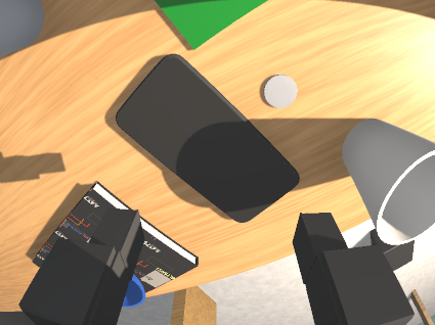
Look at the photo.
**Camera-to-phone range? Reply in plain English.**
It's roughly 188 mm from the lens.

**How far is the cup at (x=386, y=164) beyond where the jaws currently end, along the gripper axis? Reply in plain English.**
The cup at (x=386, y=164) is 39 mm ahead.

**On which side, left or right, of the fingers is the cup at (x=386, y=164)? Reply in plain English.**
Right, as far as I can tell.

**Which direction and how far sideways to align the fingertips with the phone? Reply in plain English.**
Estimate: 11 mm left.

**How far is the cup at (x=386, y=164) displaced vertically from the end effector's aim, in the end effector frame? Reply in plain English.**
Offset is 9 mm up.

